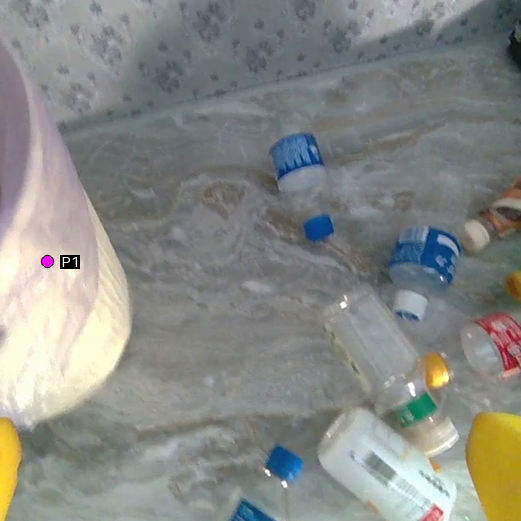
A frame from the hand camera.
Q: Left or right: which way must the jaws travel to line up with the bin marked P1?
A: Left
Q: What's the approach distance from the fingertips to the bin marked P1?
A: 12.6 cm
